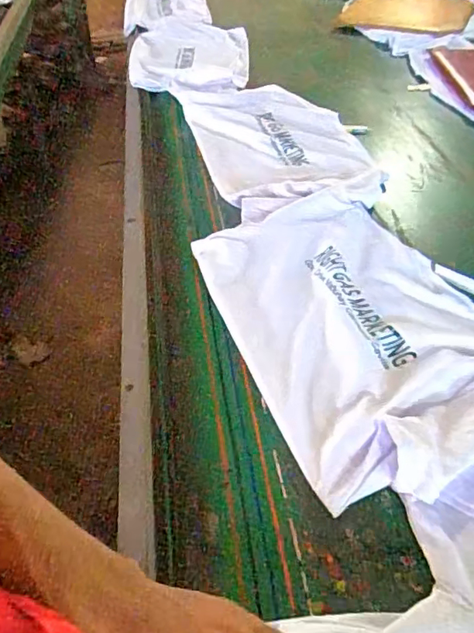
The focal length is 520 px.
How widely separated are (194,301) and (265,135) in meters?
0.533

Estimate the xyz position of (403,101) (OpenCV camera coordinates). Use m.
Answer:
(0.434, -0.562, 1.337)

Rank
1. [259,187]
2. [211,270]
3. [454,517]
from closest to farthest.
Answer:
[454,517] < [211,270] < [259,187]

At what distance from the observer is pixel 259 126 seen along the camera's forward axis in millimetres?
1181

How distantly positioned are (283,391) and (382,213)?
441 millimetres

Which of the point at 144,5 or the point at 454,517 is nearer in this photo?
the point at 454,517

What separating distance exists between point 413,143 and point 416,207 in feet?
0.859

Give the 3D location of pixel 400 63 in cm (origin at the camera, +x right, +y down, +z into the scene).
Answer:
(49.3, -76.3, 153.0)

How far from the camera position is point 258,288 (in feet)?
2.683

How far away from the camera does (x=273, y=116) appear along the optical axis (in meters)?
1.210

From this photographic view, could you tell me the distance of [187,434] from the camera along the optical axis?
684 mm

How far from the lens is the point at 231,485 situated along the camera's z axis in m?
0.622

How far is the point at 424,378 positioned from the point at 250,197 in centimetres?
46.4

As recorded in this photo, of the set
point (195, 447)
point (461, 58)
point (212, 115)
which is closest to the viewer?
point (195, 447)

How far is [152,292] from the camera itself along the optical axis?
2.882ft

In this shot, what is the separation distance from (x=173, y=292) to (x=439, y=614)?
550 mm

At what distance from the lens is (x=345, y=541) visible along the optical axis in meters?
0.563

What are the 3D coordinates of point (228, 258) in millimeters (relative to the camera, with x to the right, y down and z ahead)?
(-14, -98, 863)

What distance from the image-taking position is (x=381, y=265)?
84.0cm

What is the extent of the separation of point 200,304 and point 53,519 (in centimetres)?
44.4

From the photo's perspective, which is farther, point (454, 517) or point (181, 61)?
point (181, 61)

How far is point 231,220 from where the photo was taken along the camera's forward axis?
0.942m

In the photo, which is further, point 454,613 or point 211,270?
point 211,270
